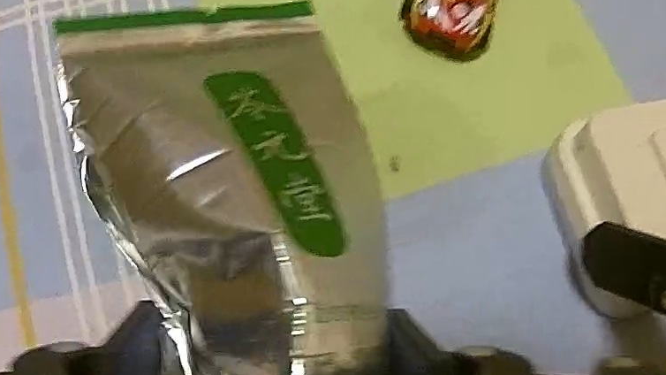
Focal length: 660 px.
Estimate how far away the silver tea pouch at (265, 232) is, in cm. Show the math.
Actual size: about 5.9 cm
Opposite edges: (140, 273), (380, 195)
Size in pixels = sqrt((380 - 140)^2 + (273 - 195)^2) = 252 px
Distance = focal length * actual size / size in pixels = 660 * 5.9 / 252 = 15.5 cm
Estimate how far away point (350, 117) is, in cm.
17.1
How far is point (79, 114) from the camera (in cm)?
16.3
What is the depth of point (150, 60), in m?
0.170
